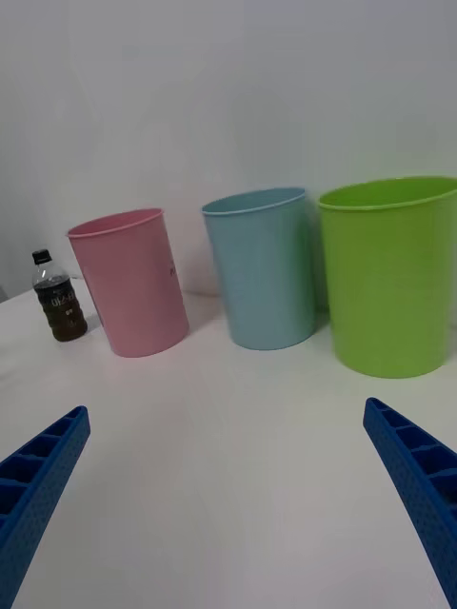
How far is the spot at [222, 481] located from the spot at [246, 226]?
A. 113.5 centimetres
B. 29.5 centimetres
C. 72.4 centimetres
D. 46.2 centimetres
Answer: B
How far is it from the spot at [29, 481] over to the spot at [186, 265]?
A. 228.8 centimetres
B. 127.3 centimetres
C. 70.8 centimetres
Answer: C
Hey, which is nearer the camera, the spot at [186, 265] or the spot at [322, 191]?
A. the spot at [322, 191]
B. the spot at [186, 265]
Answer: A
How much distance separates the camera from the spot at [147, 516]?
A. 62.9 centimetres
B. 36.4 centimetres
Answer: B
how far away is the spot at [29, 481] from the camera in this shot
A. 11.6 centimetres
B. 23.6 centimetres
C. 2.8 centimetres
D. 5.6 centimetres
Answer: A
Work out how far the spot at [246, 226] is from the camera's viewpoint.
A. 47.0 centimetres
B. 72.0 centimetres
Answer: A
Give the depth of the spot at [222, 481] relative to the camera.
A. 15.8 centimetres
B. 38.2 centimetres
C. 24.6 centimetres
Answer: B
